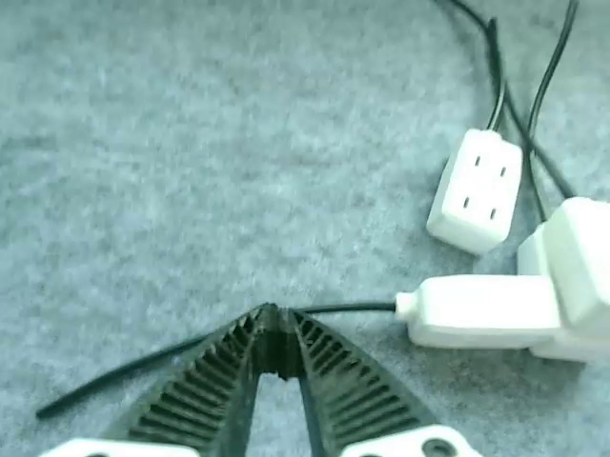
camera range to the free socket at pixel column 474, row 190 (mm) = 180
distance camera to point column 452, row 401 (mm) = 164
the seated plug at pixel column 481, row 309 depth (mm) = 153
